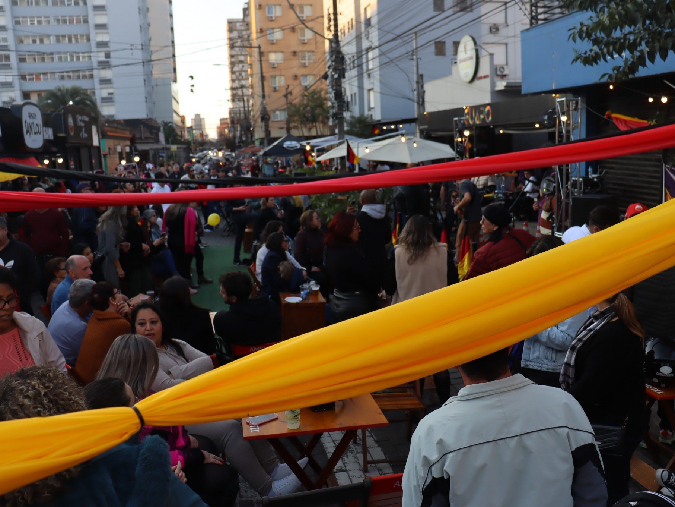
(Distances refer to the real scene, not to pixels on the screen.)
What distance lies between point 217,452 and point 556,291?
9.39 ft

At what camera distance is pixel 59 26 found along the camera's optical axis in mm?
78541

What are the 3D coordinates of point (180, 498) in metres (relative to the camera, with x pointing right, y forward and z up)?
(-0.52, 1.98, -0.80)

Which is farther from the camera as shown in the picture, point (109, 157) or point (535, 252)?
point (109, 157)

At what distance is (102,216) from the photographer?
7.91 metres

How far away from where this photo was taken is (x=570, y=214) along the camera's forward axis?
408 inches

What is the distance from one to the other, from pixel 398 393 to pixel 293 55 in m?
80.3

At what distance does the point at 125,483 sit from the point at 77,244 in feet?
21.7

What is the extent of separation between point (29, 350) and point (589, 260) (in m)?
3.25

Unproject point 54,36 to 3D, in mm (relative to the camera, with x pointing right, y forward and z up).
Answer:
(-36423, 78363, 27921)

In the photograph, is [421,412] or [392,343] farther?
[421,412]

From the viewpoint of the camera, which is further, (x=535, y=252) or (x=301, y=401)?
(x=535, y=252)

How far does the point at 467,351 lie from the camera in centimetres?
168

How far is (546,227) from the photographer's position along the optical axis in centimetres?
1162

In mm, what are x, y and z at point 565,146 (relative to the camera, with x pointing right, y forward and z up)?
(1003, 2626, 469)

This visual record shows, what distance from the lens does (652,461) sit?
14.2 ft

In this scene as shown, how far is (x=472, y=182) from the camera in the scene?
993 cm

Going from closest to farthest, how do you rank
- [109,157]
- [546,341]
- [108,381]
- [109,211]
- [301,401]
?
[301,401] < [108,381] < [546,341] < [109,211] < [109,157]

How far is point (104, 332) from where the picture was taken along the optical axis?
4.38 meters

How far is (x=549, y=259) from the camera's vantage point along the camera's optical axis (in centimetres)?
173

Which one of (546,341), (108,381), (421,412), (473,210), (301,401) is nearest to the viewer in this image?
(301,401)

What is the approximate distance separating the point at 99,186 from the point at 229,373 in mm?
12126

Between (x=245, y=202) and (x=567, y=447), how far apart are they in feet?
40.4
